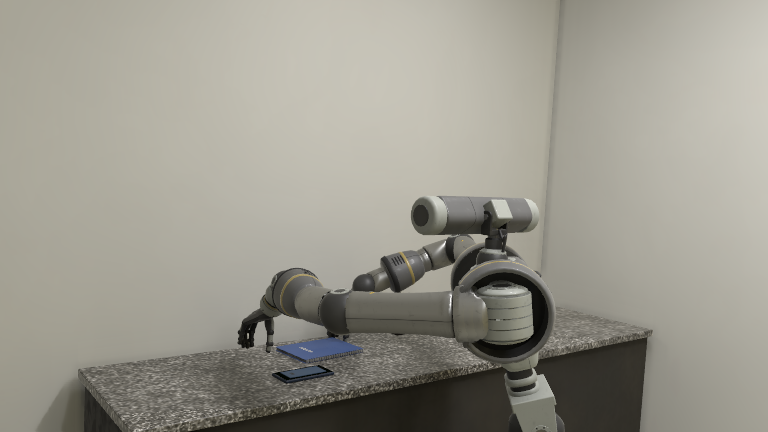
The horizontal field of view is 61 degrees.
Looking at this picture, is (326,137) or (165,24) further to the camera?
(326,137)

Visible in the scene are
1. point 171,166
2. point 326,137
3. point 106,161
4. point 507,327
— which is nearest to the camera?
point 507,327

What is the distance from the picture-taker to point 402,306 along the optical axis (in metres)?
1.258

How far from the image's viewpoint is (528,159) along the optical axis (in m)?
2.729

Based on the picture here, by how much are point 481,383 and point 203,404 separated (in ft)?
2.732

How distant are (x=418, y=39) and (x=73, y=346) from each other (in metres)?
1.465

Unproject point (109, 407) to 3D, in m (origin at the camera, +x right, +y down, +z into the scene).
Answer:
(-0.589, 0.411, 1.386)

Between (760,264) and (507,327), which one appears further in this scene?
(760,264)

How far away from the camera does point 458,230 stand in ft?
4.570

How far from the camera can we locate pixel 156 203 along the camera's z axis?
68.48 inches

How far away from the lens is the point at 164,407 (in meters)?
1.392

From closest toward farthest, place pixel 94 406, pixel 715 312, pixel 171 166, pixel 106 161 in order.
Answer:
pixel 94 406 → pixel 106 161 → pixel 171 166 → pixel 715 312

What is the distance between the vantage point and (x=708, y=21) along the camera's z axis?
2.293m

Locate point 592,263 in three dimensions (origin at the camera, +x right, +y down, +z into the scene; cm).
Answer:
(85.5, 19.5, 265.1)

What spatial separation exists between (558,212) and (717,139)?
707 millimetres

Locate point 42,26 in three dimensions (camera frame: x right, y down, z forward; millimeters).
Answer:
(-808, -448, 1530)

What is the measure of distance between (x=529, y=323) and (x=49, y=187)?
1174mm

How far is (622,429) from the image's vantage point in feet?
7.820

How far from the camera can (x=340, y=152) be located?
210.9 cm

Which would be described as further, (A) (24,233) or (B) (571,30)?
(B) (571,30)

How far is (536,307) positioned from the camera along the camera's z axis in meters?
1.281

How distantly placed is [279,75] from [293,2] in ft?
0.741

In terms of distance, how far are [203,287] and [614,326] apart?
59.79 inches
